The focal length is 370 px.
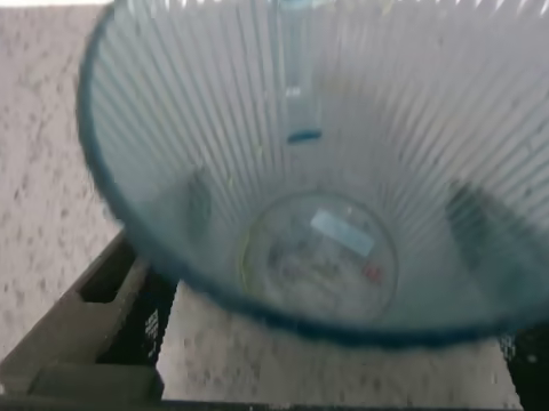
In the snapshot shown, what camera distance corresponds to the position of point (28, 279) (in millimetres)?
154

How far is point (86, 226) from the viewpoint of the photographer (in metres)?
0.163

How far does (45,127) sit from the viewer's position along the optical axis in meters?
0.188

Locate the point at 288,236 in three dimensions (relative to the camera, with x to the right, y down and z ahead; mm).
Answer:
(6, 13, 153)

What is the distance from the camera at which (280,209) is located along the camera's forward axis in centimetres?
15.8

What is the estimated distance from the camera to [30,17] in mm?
225

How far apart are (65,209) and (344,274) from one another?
12.4 cm

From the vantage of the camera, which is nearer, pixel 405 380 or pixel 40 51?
pixel 405 380

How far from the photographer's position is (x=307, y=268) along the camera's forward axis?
0.148m

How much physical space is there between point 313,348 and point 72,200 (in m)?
0.123

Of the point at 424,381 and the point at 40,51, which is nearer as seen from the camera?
the point at 424,381

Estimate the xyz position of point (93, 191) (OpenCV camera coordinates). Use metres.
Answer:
(-0.081, -0.006, 0.171)

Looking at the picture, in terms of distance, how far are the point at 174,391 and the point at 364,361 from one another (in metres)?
0.069

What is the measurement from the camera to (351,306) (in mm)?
141

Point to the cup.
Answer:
[373, 170]

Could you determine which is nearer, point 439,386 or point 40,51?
point 439,386

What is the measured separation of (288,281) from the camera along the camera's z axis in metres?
0.146

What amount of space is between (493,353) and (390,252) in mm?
52
